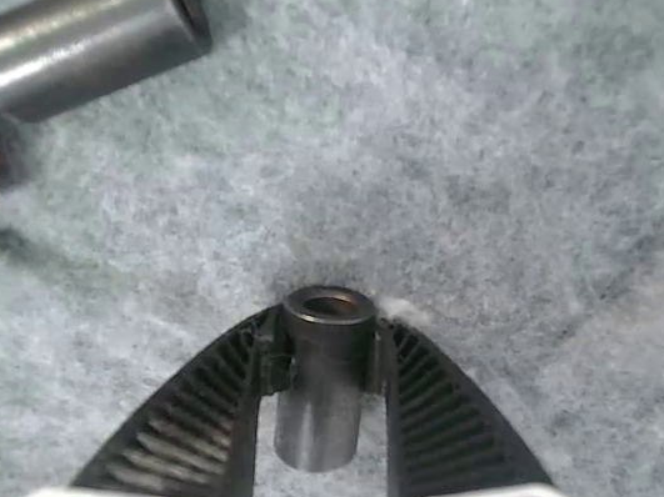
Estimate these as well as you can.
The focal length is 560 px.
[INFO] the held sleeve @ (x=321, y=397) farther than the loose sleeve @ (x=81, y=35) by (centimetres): 2.1
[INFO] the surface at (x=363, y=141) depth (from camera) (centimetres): 11.3
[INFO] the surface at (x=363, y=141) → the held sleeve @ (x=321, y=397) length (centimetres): 5.2
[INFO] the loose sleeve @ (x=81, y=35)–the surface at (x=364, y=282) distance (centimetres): 7.0
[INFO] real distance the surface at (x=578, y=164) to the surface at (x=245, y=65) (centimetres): 6.9
